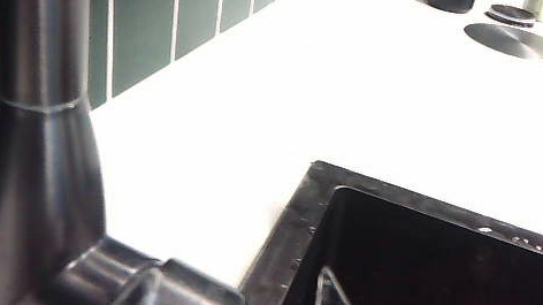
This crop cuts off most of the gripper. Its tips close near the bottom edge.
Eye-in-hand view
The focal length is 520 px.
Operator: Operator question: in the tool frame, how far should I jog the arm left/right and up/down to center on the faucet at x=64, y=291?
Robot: 0.062 m to the left / 0.058 m down.
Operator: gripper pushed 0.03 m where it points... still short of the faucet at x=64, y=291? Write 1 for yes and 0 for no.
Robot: 1
